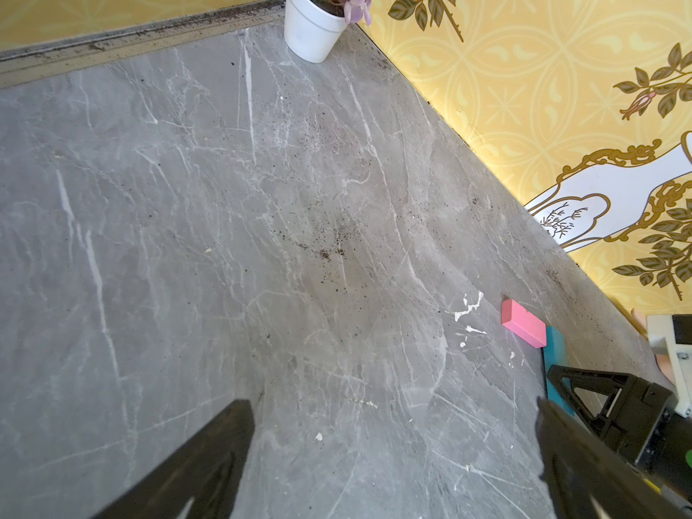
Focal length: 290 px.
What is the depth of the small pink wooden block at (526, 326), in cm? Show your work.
Actual span ≈ 6.6 cm
Opposite edges: (502, 307), (546, 341)
Span in pixels = √((546 - 502)² + (341 - 307)²) = 56 px
Depth = focal length · actual span / span in pixels = 290 · 6.6 / 56 = 34.2 cm
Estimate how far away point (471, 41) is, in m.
0.411
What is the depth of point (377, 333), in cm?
24.4
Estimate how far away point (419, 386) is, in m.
0.245
